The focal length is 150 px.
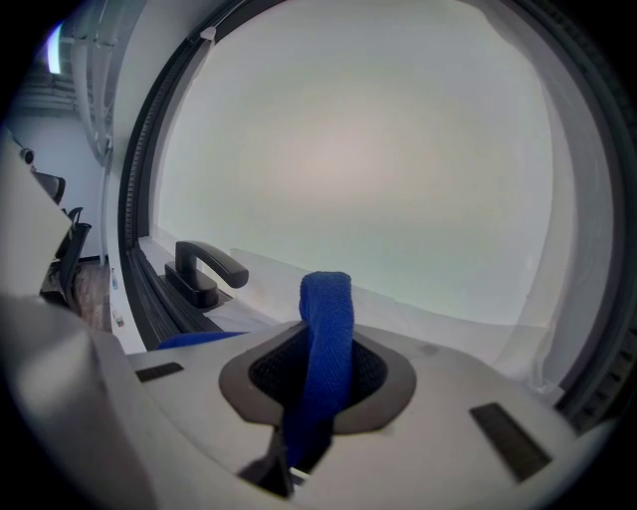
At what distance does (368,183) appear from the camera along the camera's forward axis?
94 millimetres

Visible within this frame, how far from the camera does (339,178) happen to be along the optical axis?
0.330ft

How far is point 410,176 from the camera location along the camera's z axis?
0.273 feet

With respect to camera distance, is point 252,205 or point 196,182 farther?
point 196,182

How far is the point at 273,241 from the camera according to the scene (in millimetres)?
126

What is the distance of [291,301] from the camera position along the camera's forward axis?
0.12m

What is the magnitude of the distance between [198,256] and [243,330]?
79 mm

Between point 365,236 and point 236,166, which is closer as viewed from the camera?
point 365,236

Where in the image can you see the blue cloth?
(323, 343)

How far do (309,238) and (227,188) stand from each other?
11.3 cm

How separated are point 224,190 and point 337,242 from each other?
0.14 meters

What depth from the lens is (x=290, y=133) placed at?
11.0cm

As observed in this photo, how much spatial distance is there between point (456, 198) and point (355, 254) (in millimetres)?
78

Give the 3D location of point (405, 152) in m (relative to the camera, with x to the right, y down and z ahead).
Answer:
(0.057, -0.066, 0.082)

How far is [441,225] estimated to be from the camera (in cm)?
8.0

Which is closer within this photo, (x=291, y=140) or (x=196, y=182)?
(x=291, y=140)

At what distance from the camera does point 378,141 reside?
0.09m

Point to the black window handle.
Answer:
[221,265]

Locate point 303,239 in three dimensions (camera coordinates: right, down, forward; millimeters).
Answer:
(-14, -9, 117)
